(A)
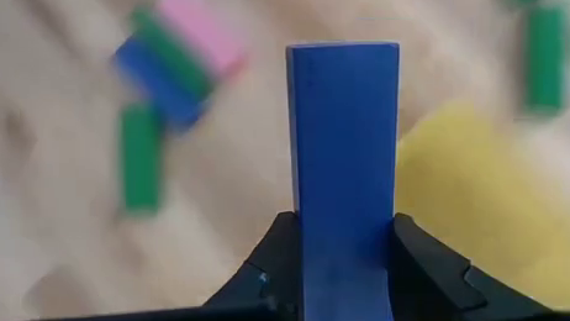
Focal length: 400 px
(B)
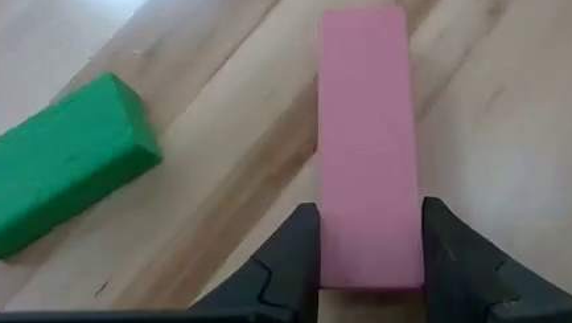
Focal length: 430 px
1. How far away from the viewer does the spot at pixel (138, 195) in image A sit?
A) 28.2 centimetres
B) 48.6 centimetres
A
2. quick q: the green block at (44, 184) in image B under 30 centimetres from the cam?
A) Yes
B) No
A
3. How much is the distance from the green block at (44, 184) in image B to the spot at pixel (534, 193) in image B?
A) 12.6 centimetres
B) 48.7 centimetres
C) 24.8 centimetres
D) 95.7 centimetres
A
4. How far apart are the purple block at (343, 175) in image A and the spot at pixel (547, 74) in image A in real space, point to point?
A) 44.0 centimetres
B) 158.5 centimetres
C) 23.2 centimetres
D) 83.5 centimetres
C
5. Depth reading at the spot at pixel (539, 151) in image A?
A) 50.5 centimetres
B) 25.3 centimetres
B
